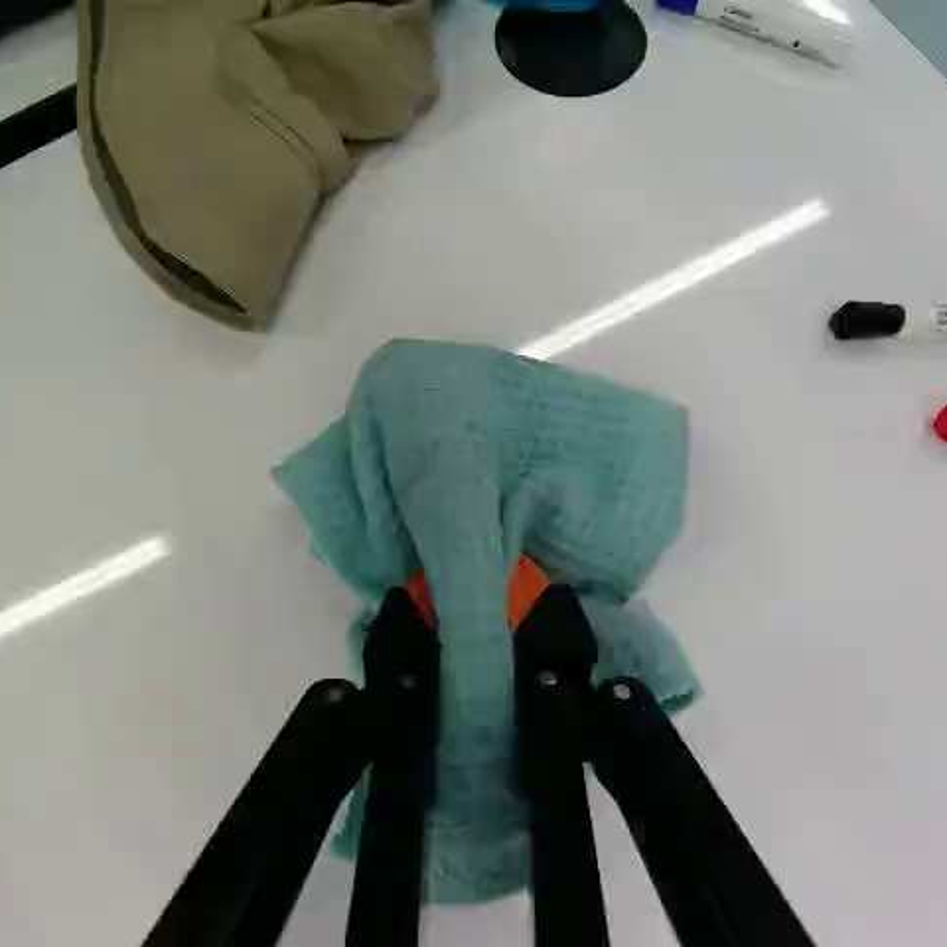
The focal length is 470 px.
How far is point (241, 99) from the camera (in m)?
0.23
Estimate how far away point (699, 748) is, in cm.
20.1
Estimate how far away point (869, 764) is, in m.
0.20
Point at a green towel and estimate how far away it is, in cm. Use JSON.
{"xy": [470, 454], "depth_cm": 17.2}
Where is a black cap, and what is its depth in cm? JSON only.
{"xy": [861, 320], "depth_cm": 22.6}
